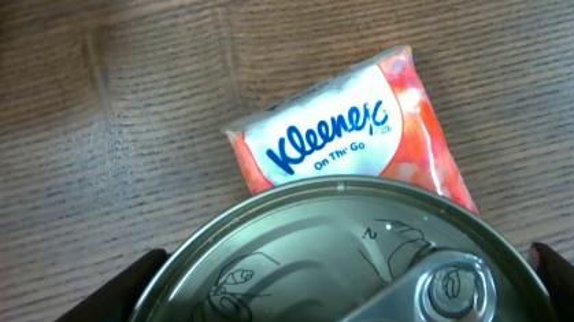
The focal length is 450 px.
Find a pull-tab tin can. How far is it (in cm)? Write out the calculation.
Position in the image: (325, 256)
Endpoints: (162, 269), (530, 269)
Span in pixels = 530 - 162 = 368 px
Physical span ~ 6.3 cm
Distance from the camera = focal length * physical span / span in pixels = 450 * 6.3 / 368 = 7.7 cm
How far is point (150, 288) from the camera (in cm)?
7.3
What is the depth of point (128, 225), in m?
0.13
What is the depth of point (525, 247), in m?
0.15
